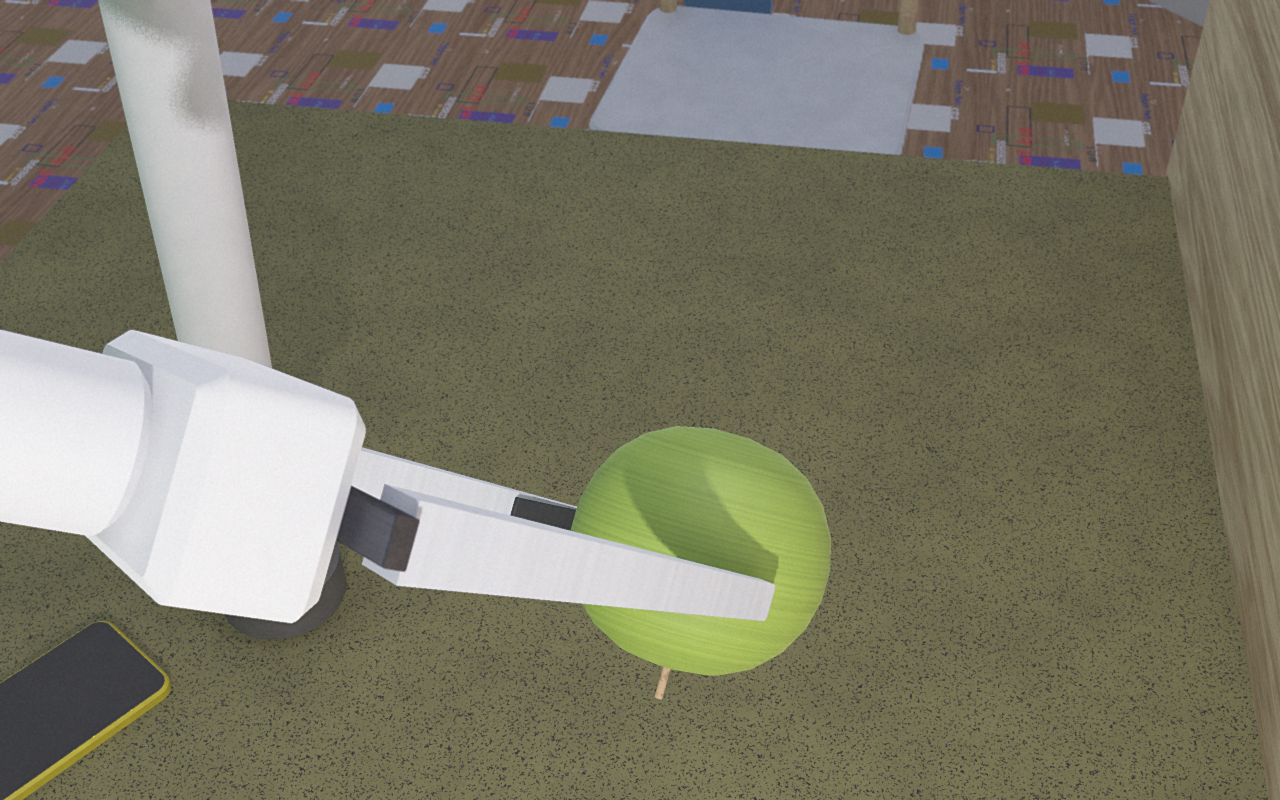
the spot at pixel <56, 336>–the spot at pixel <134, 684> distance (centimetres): 36.3
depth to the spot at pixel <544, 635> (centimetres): 82.5
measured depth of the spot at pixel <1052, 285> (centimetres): 107.5
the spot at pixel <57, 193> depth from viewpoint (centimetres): 275.2
